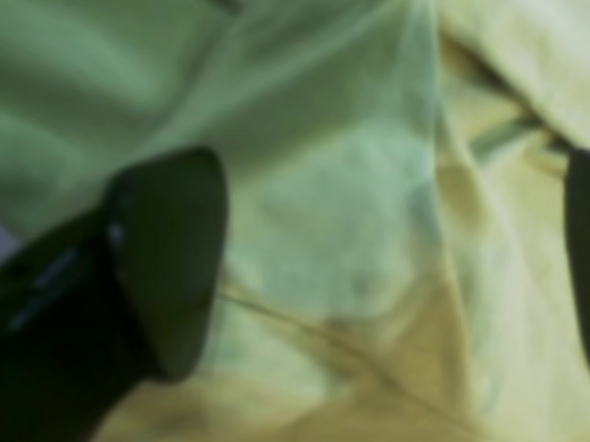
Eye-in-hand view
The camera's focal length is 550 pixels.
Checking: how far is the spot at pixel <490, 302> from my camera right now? about 16.4 cm
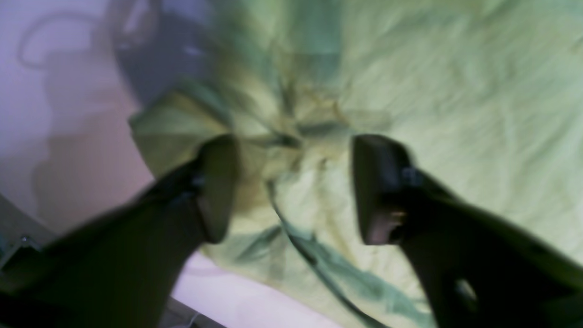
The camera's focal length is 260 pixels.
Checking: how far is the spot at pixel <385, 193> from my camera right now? about 7.9 cm
